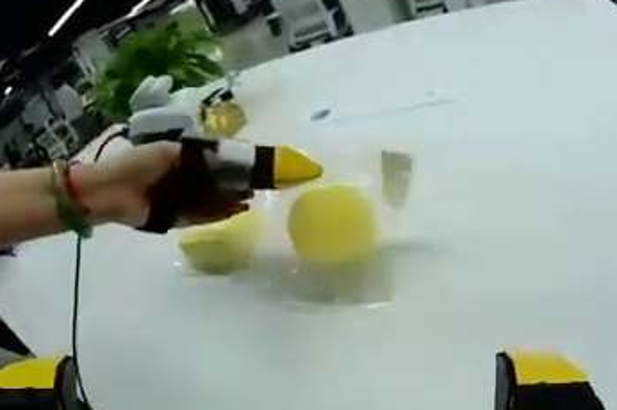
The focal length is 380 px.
Query: The yellow silicone block at [330, 214] is fixed in place; which horizontal direction should the potted green plant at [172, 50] be shifted to reach it?
A: left B: right
Result: B
Query: On screen, must the potted green plant move down or up to reach the yellow silicone block at [330, 214]?
A: up B: down
Result: B
Query: With the gripper camera view in mind, would the yellow silicone block at [330, 214] be narrower than 5.4 cm?
A: Yes B: No
Result: B
Query: The potted green plant doesn't move, so does the yellow silicone block at [330, 214] have to travel farther from the camera or closer to the camera to get to it?
A: closer B: farther
Result: B
